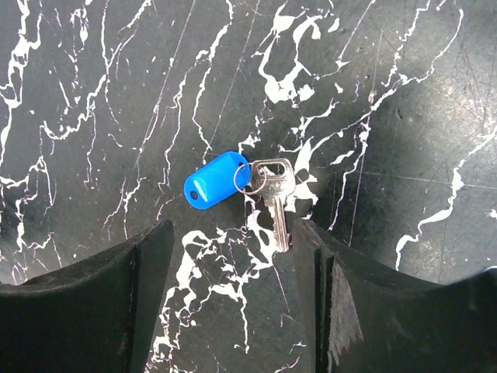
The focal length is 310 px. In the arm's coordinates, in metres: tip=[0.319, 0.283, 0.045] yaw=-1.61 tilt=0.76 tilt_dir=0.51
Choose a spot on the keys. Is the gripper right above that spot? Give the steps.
Keys: at (213, 179)
Spot straight below the gripper: (255, 207)
Gap right in the image: about -0.023 m
Gap up in the image: about 0.016 m
Image right, in the arm's axes = (cos(yaw), sin(yaw)) = (cos(-1.61), sin(-1.61)) = (-0.039, -0.999)
Image up, in the arm's axes = (-sin(yaw), cos(yaw)) = (0.999, -0.039)
Move = gap right * image right + gap up * image up = -0.023 * (-0.039, -0.999) + 0.016 * (0.999, -0.039) = (0.017, 0.022) m
Target = tip + move = (0.319, 0.283) + (0.017, 0.022) = (0.336, 0.305) m
Distance to move = sqrt(0.017^2 + 0.022^2) = 0.028 m
Lined up (within 0.02 m)? 0.028 >= 0.02, so no
